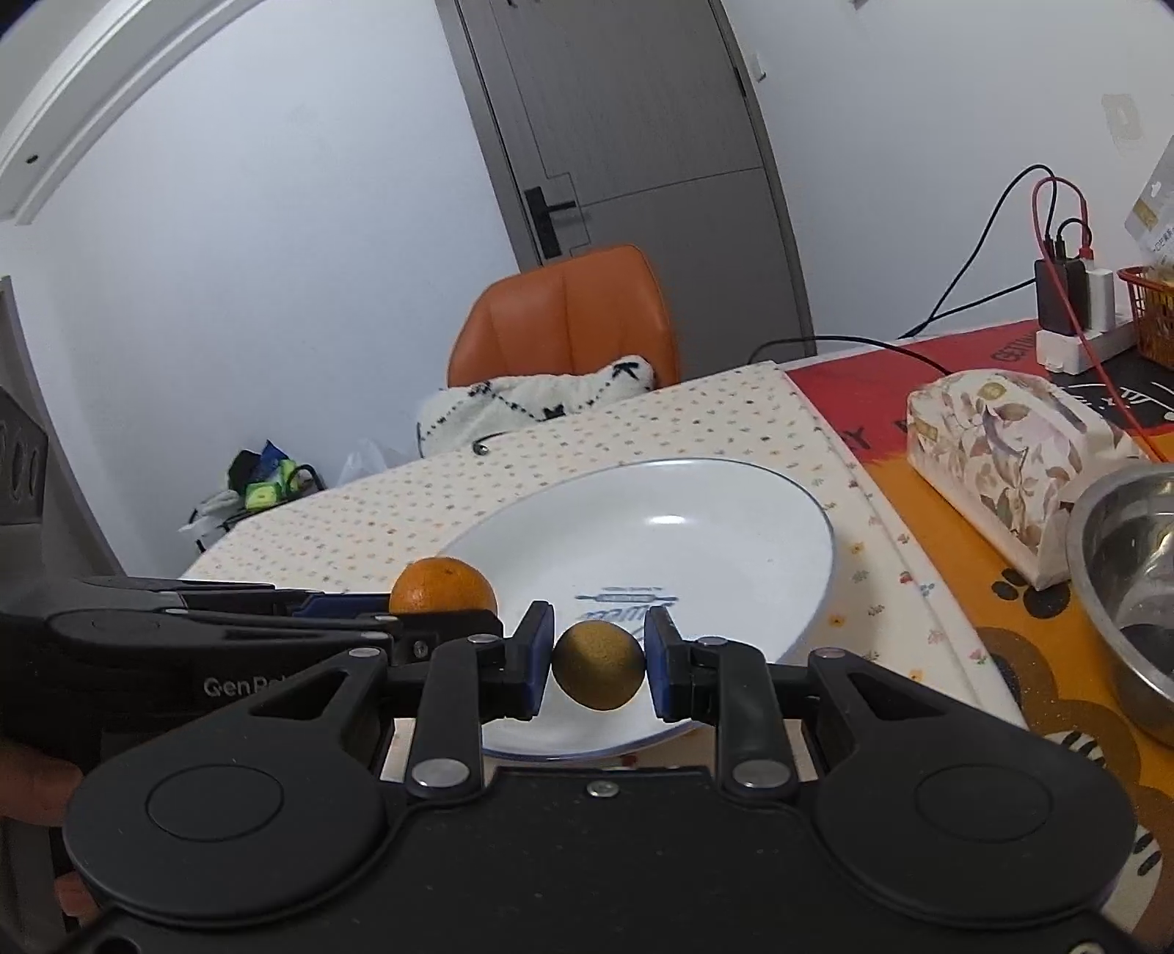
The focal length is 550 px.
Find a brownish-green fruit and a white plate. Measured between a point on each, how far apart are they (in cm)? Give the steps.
Brownish-green fruit: pixel (596, 664), depth: about 12.1 cm
White plate: pixel (727, 544), depth: about 27.3 cm
Difference in the image plane: about 6.6 cm
Depth difference = 27.3 - 12.1 = 15.2 cm
Distance = sqrt(difference in the image plane^2 + depth difference^2) = sqrt(6.6^2 + 15.2^2) = 16.6 cm
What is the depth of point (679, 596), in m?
0.26
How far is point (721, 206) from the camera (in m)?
1.56
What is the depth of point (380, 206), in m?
1.55
